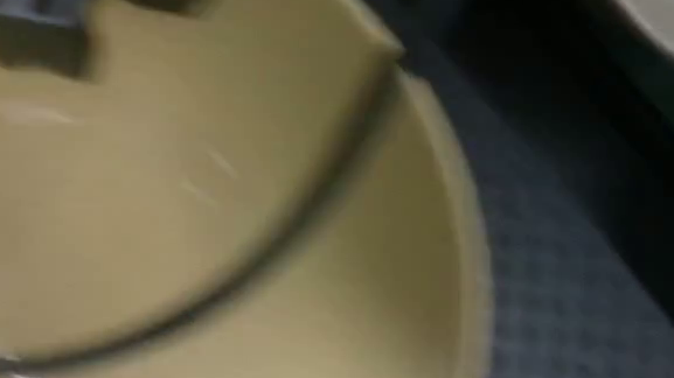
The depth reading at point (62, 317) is 34.2 cm.
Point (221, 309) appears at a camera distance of 33.8 cm.
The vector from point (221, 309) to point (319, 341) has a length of 3.6 cm.
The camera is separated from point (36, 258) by 34.4 cm.
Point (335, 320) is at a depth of 32.3 cm.
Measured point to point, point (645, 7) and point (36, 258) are 20.3 cm apart.
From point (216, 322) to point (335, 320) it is 4.2 cm.
